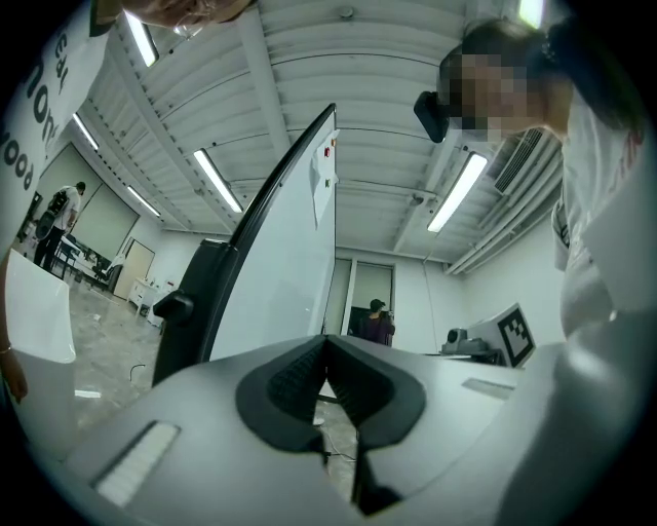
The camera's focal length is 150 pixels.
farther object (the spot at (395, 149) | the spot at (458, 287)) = spot at (458, 287)
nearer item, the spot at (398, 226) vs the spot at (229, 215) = spot at (398, 226)
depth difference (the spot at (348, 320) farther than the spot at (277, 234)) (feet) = 7.1
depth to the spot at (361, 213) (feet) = 6.8
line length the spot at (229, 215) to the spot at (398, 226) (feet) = 10.0
